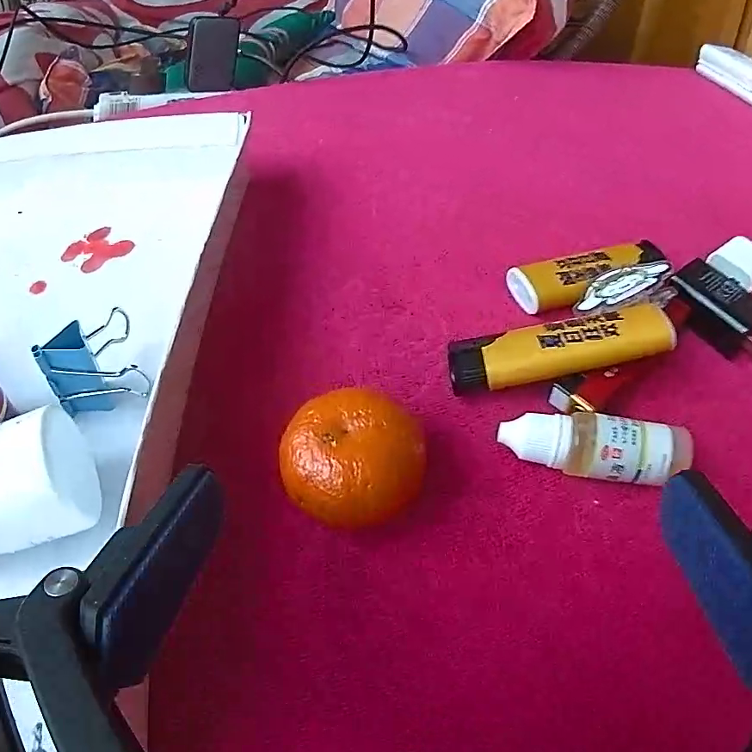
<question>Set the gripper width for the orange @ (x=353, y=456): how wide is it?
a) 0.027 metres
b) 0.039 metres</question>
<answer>b</answer>
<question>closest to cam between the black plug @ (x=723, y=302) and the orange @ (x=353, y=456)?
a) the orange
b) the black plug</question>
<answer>a</answer>
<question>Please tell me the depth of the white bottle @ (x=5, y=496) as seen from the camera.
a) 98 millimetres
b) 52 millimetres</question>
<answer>a</answer>
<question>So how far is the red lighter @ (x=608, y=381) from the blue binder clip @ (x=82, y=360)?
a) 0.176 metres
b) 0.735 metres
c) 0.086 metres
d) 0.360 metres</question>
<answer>a</answer>
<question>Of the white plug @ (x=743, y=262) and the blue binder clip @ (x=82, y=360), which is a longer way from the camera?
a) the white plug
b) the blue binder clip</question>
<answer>a</answer>
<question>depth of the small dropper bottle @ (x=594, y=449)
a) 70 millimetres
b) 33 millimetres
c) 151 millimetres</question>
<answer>c</answer>
